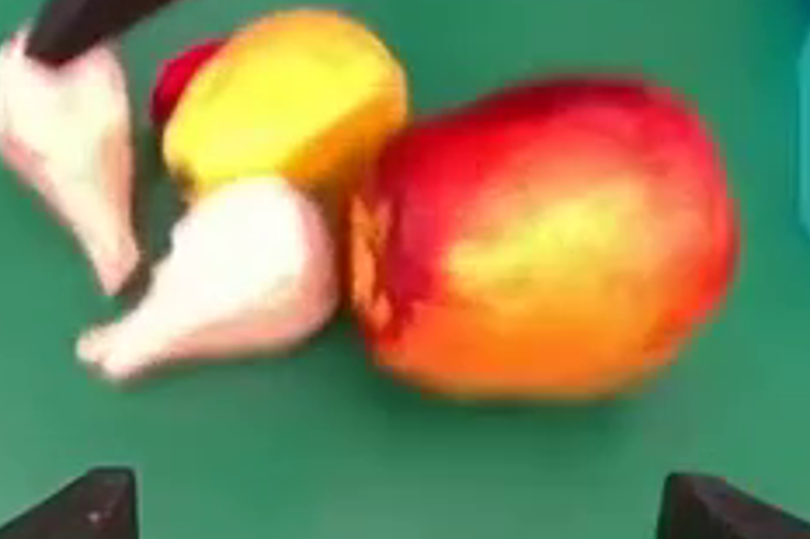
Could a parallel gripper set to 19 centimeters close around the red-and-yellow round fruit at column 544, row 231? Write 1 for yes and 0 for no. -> 1
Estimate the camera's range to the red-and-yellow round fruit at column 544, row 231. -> Approx. 0.233 meters
